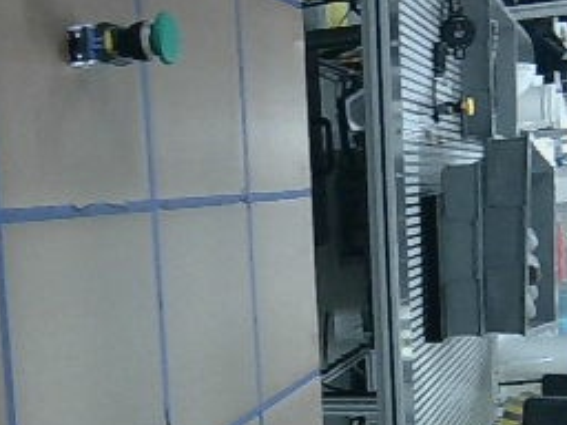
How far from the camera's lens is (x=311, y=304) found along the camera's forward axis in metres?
1.334

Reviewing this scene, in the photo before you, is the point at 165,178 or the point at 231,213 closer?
the point at 165,178

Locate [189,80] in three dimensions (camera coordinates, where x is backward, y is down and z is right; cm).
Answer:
(-100.2, -12.6, -9.0)

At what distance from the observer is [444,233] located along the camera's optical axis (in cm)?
218.8

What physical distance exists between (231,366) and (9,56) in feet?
1.517

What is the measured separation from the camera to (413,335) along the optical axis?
1984 millimetres

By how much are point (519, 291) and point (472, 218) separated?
183 mm

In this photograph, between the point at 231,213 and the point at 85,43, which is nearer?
the point at 85,43

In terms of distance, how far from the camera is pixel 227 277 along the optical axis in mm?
1067

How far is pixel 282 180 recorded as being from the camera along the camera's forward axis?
124.5cm

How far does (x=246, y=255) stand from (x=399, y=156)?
2.624 feet

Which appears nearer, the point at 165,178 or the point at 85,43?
the point at 85,43

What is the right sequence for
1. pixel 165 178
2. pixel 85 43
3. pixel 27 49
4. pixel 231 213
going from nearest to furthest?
pixel 27 49
pixel 85 43
pixel 165 178
pixel 231 213

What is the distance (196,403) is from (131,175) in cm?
24.3

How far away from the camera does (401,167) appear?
1882 millimetres

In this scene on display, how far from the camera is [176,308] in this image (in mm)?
946

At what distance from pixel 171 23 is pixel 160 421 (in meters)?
0.349

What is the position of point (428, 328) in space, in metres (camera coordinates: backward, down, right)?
(-2.103, 0.240, 0.300)

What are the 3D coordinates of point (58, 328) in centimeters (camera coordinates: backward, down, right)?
(-75.8, 8.7, -16.7)

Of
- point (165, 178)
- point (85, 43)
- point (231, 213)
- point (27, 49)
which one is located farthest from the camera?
point (231, 213)

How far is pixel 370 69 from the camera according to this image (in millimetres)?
1849

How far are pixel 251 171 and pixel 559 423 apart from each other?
81.7cm

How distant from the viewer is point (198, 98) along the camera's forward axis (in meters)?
1.018
